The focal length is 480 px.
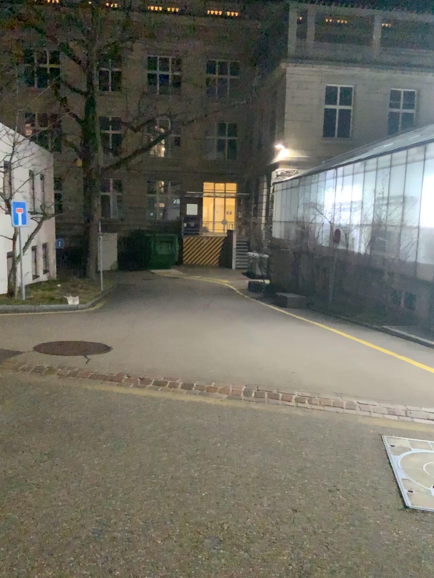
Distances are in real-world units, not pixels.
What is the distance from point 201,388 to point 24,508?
2.36 metres

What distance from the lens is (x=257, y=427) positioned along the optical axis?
13.5 feet

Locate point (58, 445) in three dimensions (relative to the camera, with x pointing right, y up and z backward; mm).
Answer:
(-1159, -1196, -3545)

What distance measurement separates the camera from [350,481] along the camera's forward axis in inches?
129

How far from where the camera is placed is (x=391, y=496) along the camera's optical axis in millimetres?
3117

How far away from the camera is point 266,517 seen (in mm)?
2822

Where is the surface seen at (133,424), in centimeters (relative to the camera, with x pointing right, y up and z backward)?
(-69, -118, -399)

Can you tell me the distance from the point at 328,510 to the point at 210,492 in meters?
0.73

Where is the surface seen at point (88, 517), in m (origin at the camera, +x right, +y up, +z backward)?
(-0.72, -1.32, -2.71)

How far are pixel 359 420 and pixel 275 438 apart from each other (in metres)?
0.92

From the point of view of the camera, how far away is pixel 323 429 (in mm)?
4125

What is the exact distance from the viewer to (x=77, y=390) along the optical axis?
4.66 m

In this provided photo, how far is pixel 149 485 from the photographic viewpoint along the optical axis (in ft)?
10.1

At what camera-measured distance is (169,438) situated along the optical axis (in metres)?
3.79

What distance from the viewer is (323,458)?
3590 mm
